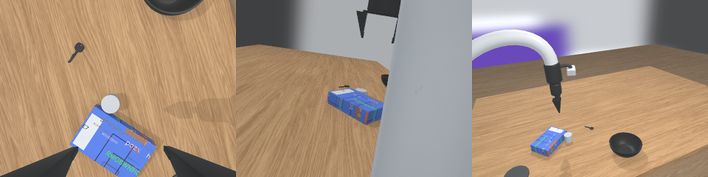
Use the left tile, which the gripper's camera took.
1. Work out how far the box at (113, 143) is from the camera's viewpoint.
309 mm
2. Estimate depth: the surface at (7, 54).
346 mm
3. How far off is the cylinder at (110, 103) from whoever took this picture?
307 mm
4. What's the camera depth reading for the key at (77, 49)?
337 mm
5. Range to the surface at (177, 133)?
340 mm
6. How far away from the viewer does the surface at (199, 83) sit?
334 mm
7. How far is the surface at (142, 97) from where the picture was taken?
339 mm
